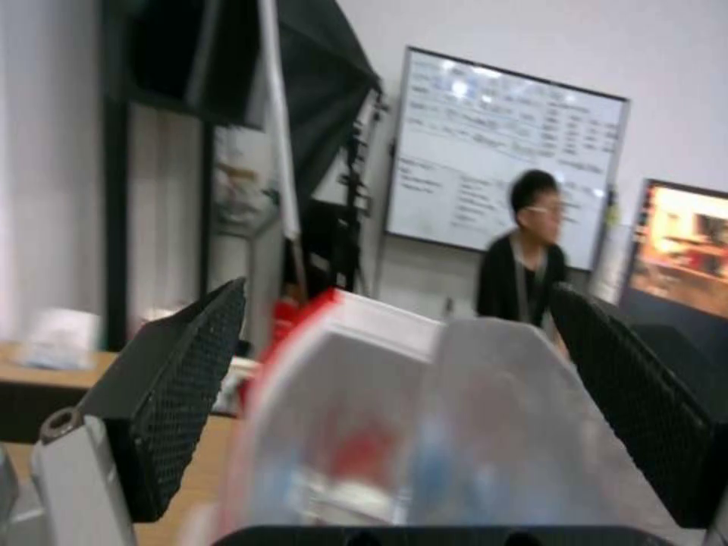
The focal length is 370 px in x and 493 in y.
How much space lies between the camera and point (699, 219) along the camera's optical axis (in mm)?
994

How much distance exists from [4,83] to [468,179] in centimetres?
223.3

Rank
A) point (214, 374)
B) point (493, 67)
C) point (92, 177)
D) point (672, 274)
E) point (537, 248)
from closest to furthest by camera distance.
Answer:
point (214, 374) < point (92, 177) < point (672, 274) < point (537, 248) < point (493, 67)

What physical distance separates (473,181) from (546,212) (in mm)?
884

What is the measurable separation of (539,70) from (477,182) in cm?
67.6

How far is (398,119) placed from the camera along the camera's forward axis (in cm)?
232.5

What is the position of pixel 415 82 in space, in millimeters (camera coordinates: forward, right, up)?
(2283, 318, 893)

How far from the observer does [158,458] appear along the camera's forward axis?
0.248ft

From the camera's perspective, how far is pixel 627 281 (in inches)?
41.92

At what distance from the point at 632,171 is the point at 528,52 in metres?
0.968

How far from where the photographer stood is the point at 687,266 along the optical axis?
3.280 ft

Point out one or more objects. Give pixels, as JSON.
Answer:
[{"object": "clear plastic cup", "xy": [454, 425]}]

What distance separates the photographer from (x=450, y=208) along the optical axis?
243.1 cm

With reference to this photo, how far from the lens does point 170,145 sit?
0.954m

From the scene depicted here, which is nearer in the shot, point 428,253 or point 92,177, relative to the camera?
point 92,177

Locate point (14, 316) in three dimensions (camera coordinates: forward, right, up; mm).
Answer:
(616, -596, -57)

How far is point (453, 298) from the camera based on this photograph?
2724 millimetres

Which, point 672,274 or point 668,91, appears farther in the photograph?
point 668,91
